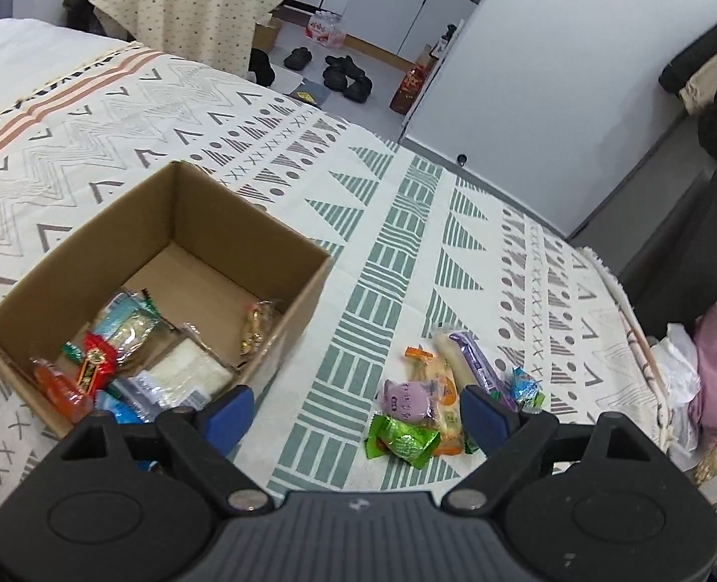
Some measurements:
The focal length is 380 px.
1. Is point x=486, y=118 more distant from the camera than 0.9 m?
yep
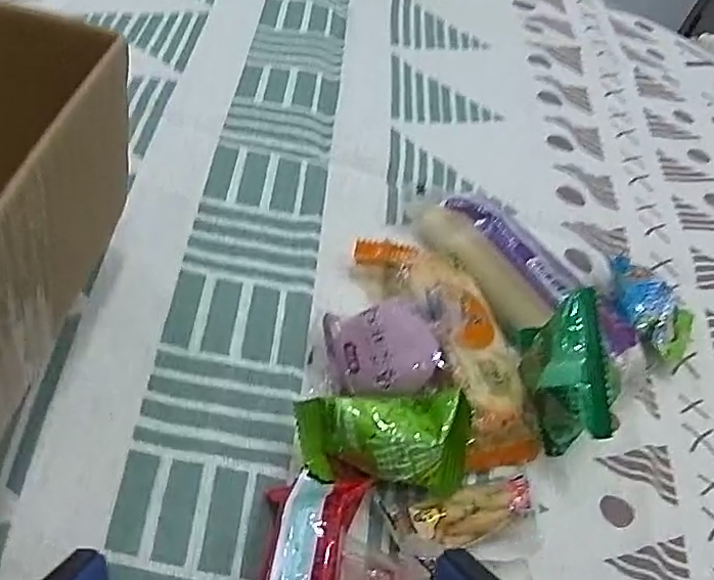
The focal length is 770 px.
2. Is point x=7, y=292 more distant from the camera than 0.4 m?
nope
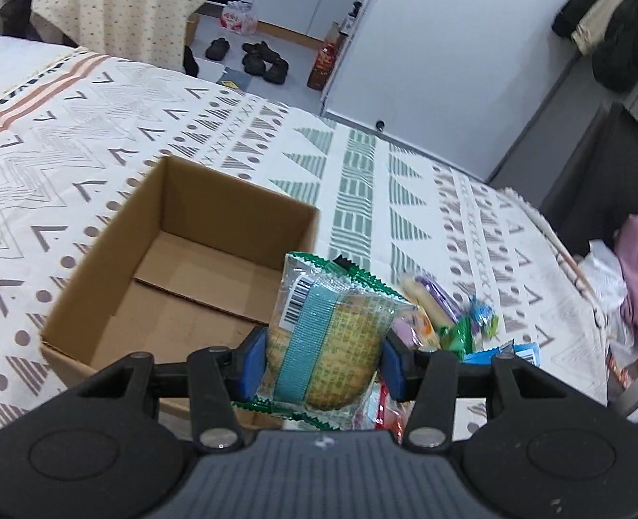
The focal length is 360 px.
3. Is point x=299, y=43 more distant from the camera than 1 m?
yep
